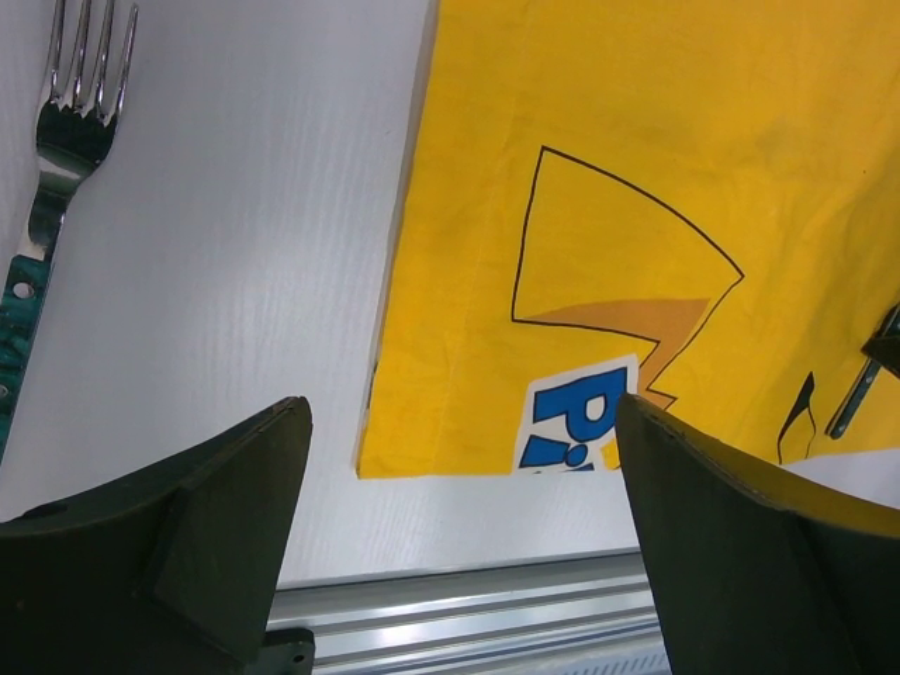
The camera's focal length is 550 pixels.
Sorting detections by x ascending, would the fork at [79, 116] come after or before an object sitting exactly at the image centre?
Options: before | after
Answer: before
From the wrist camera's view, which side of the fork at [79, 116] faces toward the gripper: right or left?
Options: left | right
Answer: right
